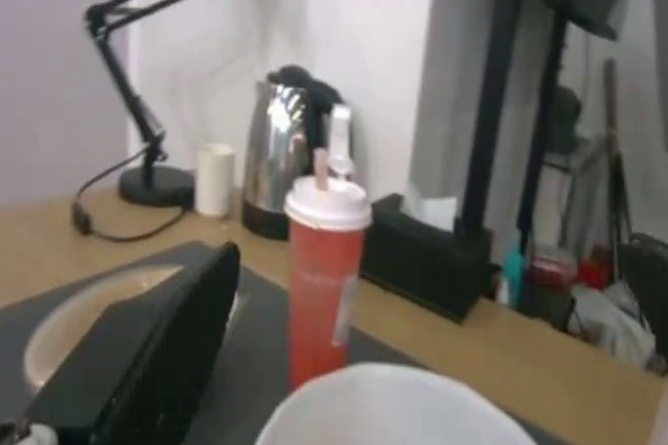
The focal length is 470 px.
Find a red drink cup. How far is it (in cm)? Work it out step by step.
Position in the image: (330, 219)
Edges: (289, 282), (357, 281)
Size in the image = sqrt((357 - 289)^2 + (282 - 281)^2) = 68 px
Physical size: about 7.0 cm
Distance from the camera = focal length * physical size / size in the image = 470 * 7.0 / 68 = 48.4 cm
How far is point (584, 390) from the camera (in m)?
0.671
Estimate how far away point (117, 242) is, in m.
0.762
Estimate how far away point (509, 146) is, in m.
1.309
